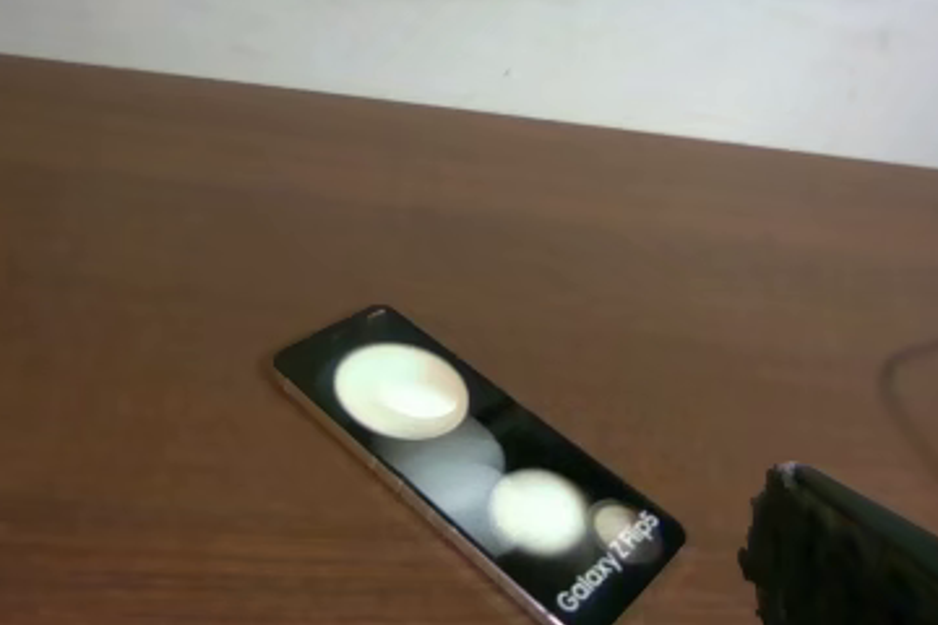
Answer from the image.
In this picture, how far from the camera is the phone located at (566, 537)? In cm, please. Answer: Close to 30.3 centimetres.
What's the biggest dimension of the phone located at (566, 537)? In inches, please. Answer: I'd put the phone located at (566, 537) at 6.5 inches.
